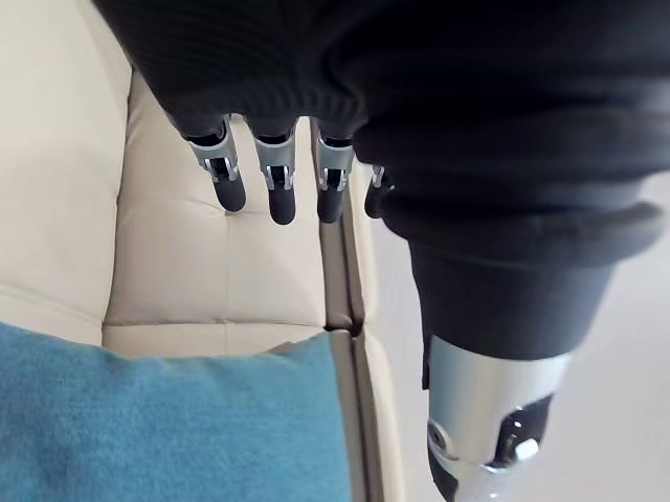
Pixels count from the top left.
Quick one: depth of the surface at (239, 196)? 176 millimeters
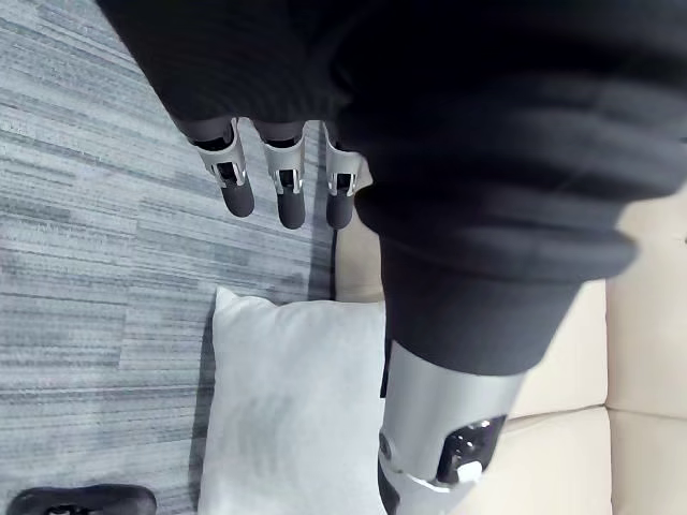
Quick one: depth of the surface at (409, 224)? 67 millimeters
